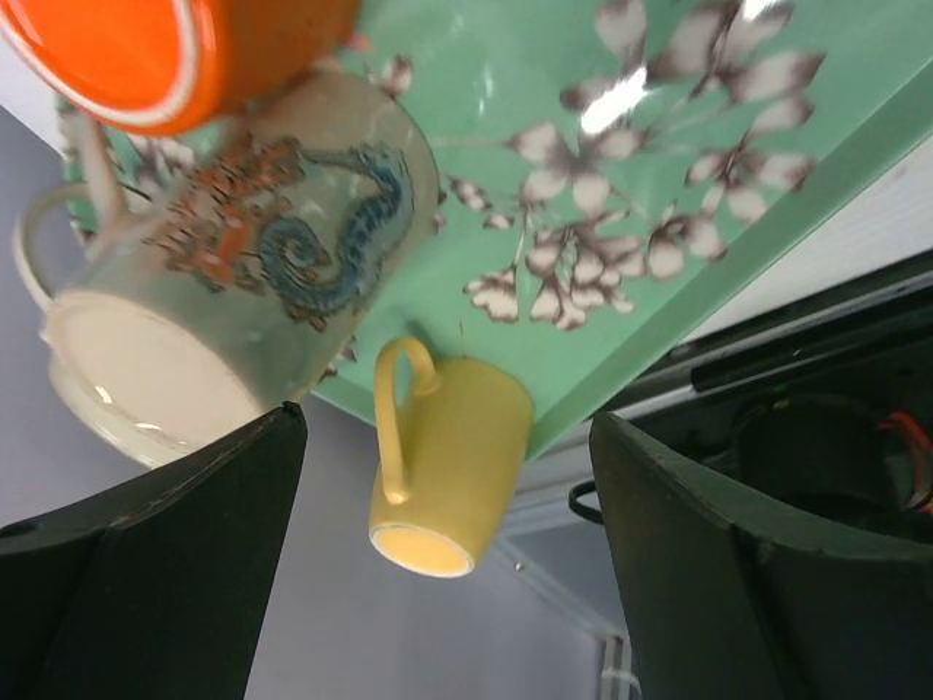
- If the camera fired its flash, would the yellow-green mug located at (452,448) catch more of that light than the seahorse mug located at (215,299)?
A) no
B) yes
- A)
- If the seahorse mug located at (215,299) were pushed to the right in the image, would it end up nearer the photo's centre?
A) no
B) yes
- B)
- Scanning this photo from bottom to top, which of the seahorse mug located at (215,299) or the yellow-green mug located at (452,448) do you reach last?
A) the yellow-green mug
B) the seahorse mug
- B)
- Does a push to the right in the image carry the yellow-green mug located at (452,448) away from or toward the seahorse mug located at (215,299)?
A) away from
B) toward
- A)
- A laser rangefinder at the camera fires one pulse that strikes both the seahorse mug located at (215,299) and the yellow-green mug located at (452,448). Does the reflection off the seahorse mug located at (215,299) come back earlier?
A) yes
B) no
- A)
